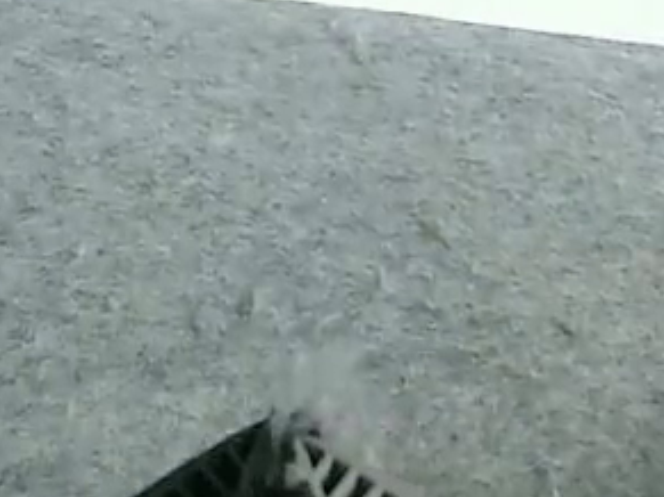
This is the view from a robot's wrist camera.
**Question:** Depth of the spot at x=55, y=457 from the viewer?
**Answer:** Close to 242 millimeters.

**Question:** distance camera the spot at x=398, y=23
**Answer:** 460 millimeters from the camera.

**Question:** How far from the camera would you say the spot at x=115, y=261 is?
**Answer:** Its depth is about 301 millimeters.

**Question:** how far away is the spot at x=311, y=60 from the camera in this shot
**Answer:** That's 418 millimeters.

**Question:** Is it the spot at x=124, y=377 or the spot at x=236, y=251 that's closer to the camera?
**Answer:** I'd say the spot at x=124, y=377.

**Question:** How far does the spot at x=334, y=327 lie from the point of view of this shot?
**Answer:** About 296 millimeters.

